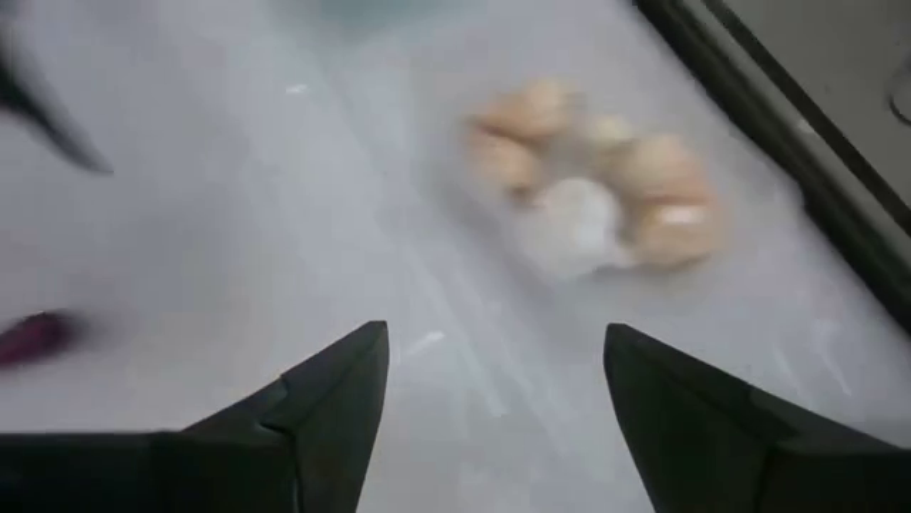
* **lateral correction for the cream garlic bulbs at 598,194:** right
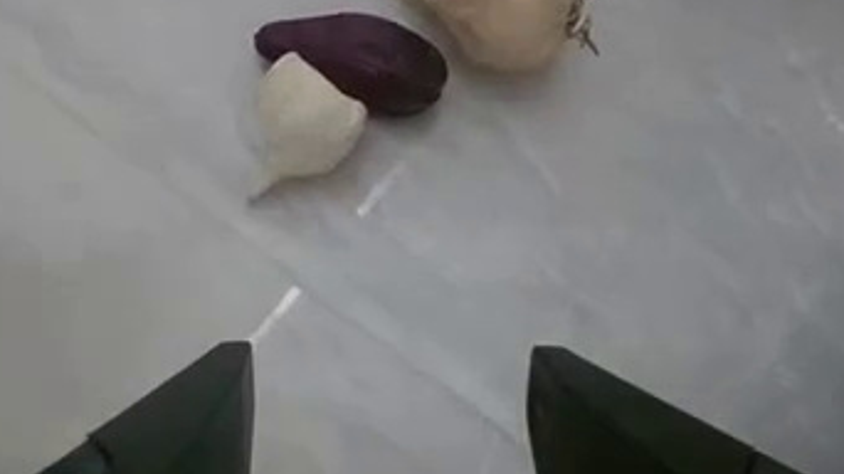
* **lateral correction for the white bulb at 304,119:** left
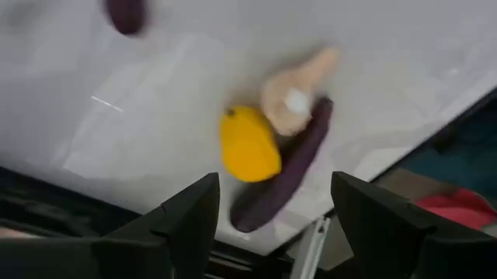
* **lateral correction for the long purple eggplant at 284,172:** right
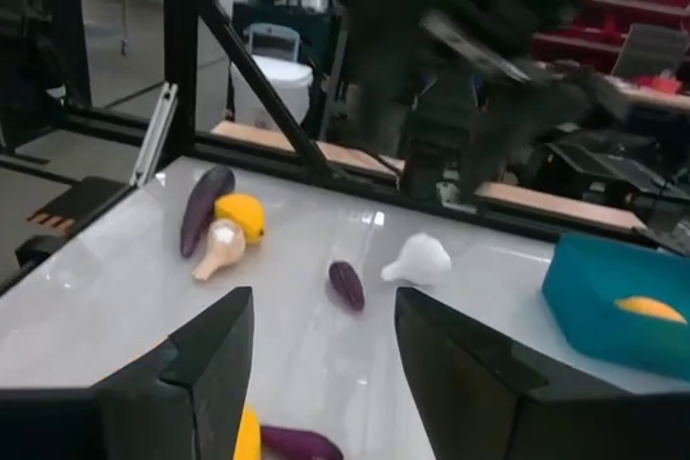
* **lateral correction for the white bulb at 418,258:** right
